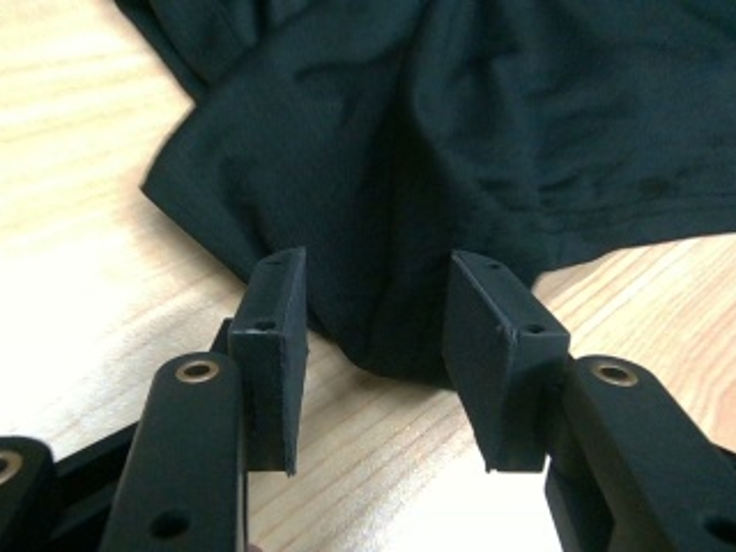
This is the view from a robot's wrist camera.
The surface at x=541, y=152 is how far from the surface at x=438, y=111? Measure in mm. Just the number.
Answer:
46
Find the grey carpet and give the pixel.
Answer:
Not in frame.
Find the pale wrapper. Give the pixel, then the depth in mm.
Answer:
Not in this picture.
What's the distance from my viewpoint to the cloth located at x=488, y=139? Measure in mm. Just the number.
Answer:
182
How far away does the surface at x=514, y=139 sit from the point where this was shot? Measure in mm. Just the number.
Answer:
185
